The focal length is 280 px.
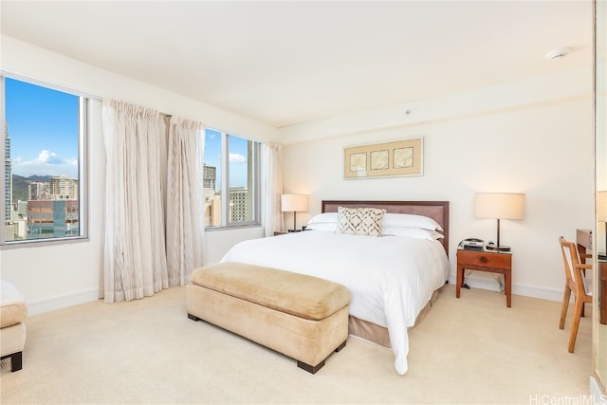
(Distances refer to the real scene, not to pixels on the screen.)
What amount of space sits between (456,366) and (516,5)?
8.51ft

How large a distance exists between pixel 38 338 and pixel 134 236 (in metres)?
1.18

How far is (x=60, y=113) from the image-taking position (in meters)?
3.01

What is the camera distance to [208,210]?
4383 mm

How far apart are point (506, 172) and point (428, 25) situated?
7.13ft

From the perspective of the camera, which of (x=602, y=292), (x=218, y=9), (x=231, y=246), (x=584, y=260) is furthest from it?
(x=231, y=246)

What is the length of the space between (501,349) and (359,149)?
10.5ft

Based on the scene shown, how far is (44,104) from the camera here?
2.90m

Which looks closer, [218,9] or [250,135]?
[218,9]

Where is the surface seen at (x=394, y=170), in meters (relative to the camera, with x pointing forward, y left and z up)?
(4.24, -1.37, 0.49)

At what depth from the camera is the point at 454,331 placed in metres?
2.38

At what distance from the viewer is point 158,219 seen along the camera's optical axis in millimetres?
3438

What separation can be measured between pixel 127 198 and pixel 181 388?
2254mm

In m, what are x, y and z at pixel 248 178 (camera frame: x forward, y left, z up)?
(5.16, 1.02, 0.44)

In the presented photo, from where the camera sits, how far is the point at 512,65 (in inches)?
116

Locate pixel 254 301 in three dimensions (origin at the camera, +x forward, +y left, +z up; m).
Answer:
(2.09, 0.36, -0.74)

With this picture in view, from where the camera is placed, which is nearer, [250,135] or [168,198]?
[168,198]

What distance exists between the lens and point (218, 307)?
7.58 ft

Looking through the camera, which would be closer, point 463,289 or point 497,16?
point 497,16

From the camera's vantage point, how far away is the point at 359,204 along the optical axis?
4465 mm

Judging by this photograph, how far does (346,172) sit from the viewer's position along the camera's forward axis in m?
4.70

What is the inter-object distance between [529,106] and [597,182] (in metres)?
2.15

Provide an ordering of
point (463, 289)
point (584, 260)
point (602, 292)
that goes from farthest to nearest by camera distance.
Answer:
point (463, 289)
point (584, 260)
point (602, 292)
